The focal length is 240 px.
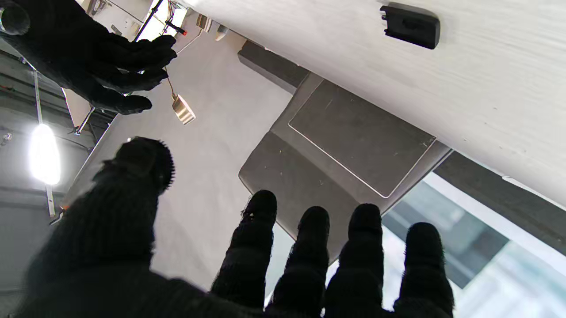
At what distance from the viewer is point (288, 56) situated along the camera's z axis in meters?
0.585

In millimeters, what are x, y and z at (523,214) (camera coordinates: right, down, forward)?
(432, 97, 425)

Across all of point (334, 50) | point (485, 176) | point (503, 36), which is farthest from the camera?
point (485, 176)

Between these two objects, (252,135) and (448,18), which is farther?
(252,135)

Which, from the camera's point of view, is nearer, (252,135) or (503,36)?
(503,36)

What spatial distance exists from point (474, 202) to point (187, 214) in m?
0.775

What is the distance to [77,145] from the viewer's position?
2485 mm

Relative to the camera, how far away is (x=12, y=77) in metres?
2.609

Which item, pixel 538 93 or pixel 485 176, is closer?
pixel 538 93

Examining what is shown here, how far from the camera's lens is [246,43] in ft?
2.804

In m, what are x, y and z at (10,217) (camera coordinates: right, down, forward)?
(-2.129, 0.445, 1.847)

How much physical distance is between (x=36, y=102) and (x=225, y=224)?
327.6 cm

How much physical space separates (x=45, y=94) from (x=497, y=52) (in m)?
3.873

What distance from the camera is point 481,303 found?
426mm

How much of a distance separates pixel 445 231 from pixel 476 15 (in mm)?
430

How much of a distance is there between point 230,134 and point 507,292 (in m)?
0.752

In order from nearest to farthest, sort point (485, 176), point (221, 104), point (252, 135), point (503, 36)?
point (503, 36)
point (485, 176)
point (252, 135)
point (221, 104)

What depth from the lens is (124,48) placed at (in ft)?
0.868

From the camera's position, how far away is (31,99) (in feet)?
8.606

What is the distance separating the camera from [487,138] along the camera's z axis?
31.8cm

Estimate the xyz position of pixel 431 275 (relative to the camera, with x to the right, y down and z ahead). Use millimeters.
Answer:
(71, 54, 113)

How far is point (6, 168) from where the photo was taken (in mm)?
2043

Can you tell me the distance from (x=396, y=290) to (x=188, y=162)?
721 mm
